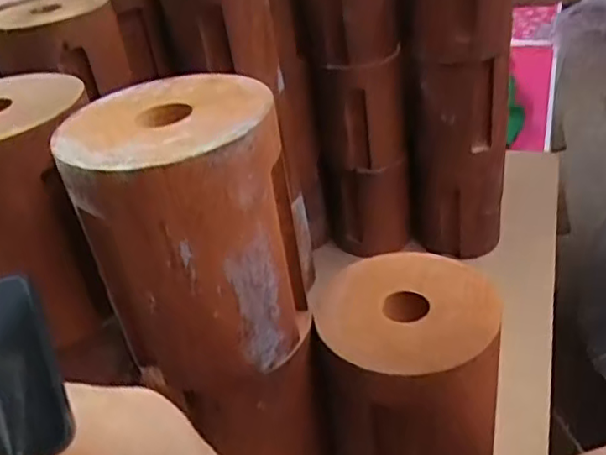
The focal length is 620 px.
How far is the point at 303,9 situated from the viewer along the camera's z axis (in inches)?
19.57

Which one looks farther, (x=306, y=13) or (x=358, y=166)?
(x=358, y=166)

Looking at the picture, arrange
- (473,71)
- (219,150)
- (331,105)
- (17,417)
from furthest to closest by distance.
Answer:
(331,105) → (473,71) → (219,150) → (17,417)

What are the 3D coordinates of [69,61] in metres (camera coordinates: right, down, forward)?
(-0.143, -0.101, 0.380)

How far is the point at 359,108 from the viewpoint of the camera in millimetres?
528

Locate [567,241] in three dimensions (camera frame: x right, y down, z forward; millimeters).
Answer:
(605, 32, 1419)

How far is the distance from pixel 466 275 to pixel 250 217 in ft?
0.391

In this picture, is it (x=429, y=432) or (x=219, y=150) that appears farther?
(x=429, y=432)

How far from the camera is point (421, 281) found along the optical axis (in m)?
0.285

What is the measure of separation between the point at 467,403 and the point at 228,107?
0.493ft

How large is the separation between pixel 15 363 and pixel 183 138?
0.113 m

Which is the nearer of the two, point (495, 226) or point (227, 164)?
point (227, 164)

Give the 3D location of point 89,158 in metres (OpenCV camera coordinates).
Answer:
(-0.069, -0.022, 0.200)

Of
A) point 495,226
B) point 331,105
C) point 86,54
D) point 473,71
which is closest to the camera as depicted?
point 86,54

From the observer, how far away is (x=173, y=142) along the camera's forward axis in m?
0.201

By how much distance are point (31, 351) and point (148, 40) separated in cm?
39.9

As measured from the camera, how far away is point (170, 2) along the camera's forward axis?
0.441 meters

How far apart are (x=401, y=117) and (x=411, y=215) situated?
10.4 centimetres

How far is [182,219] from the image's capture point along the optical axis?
0.658 ft

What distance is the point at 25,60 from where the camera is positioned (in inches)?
14.84

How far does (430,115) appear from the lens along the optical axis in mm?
519

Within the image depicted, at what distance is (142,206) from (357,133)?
1.213ft

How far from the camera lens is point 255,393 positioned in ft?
0.826
